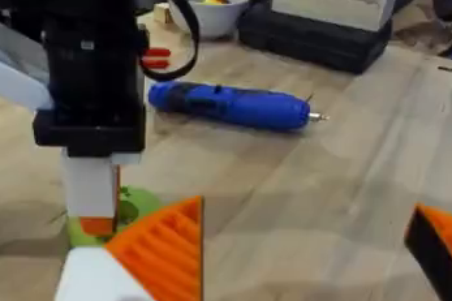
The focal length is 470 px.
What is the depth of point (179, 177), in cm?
50.5
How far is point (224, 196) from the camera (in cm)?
48.3
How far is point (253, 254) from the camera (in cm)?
41.6
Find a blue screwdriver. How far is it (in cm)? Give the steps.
Pixel: (252, 107)
Edge pixels: (235, 123), (240, 89)
Size in the image = √((240 - 235)² + (123 - 89)²) = 34 px
Real size ≈ 4.3 cm
Depth = focal length × real size / size in the image = 470 × 4.3 / 34 = 59.4 cm
